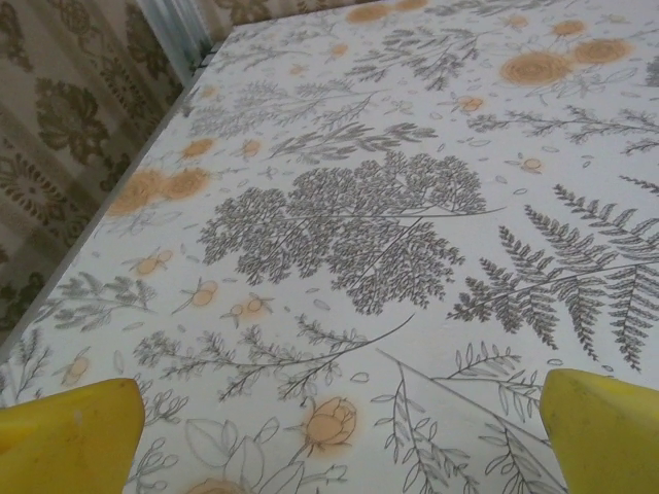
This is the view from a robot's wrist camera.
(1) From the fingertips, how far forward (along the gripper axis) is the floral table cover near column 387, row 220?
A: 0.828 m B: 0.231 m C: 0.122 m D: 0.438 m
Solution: C
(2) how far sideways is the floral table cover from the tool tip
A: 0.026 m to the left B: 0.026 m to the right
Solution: B
